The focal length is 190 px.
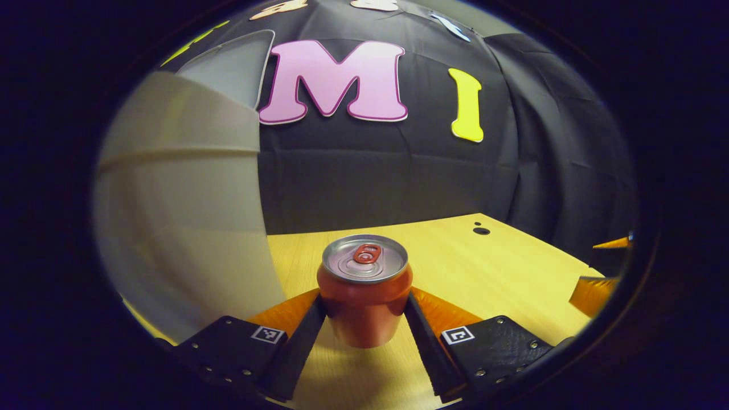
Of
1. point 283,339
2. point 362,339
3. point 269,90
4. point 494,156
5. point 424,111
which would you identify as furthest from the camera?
point 494,156

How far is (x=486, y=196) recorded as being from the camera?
57.1 centimetres

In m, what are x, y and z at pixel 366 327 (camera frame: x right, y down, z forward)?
(0.001, 0.091, 0.102)

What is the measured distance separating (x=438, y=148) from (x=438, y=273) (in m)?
0.362

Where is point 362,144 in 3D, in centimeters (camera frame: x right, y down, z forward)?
(-0.6, -17.8, 40.0)

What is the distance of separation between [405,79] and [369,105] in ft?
0.465

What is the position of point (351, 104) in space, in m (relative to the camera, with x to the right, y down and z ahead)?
(-0.031, -0.276, 0.348)

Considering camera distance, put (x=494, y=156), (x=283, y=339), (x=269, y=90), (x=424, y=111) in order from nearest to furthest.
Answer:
1. (x=283, y=339)
2. (x=269, y=90)
3. (x=424, y=111)
4. (x=494, y=156)

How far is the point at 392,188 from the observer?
18.58 inches

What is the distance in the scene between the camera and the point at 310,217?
17.92 inches

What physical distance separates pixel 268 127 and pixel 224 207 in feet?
1.083

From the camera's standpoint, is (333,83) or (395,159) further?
(395,159)

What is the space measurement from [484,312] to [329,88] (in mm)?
576

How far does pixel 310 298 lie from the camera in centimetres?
11.7

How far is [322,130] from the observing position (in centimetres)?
36.5

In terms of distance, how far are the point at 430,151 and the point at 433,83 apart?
236 millimetres

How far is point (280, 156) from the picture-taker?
0.368m

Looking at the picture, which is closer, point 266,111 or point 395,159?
point 266,111

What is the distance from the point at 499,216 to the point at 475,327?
783mm

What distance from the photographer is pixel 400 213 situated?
514 mm

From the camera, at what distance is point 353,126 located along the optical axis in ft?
1.234

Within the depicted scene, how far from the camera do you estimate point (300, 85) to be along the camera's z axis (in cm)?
30.1
